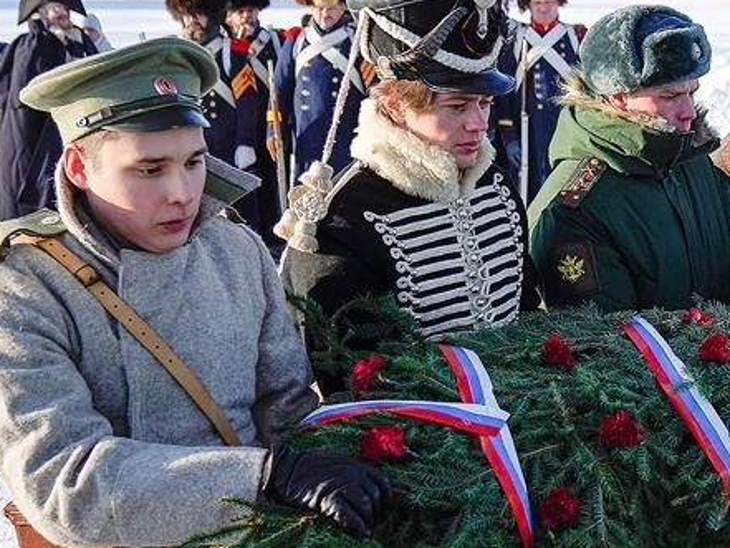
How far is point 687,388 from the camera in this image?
102 inches

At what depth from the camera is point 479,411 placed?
2415mm

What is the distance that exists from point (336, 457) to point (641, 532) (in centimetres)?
60

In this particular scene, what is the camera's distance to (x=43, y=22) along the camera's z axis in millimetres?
8065

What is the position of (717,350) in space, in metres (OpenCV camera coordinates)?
(0.73, 0.16, 2.73)

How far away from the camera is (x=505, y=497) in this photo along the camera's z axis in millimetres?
2302

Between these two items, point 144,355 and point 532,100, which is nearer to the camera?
point 144,355

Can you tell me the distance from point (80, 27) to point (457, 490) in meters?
6.32

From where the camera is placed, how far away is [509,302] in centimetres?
312

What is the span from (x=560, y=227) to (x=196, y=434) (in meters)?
1.27

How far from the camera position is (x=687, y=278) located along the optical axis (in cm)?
336

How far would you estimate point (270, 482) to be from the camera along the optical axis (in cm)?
216

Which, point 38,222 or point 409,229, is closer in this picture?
point 38,222

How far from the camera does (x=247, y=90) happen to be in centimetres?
777

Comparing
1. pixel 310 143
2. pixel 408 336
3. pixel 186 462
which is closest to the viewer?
pixel 186 462

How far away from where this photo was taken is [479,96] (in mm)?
2960

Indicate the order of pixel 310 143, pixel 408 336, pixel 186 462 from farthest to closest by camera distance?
pixel 310 143 → pixel 408 336 → pixel 186 462

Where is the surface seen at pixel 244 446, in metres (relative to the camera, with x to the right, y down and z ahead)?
(-0.21, 0.30, 2.42)

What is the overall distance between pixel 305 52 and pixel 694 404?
5079 millimetres

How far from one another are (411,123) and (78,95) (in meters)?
0.87

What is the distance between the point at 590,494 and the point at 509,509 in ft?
0.57

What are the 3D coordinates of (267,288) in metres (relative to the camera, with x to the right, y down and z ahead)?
(-0.18, 0.03, 2.64)

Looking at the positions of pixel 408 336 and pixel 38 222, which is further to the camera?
pixel 408 336
